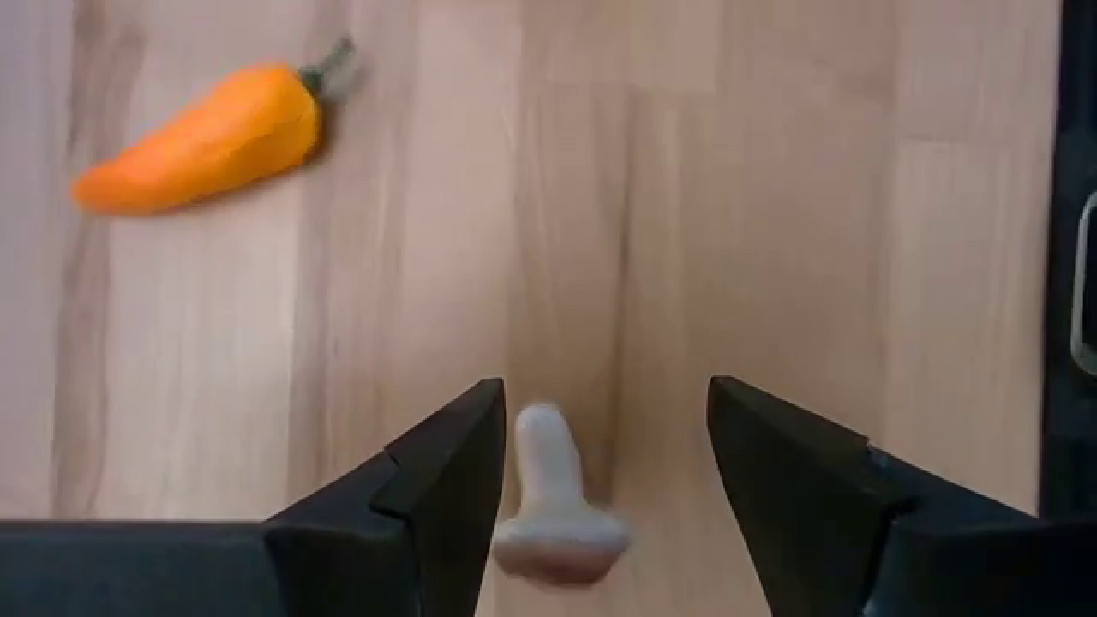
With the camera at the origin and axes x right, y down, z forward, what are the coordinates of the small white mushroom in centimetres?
[0.0, 3.9, 11.5]
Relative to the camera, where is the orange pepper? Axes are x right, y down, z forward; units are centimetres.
[-6.7, -3.4, 10.6]
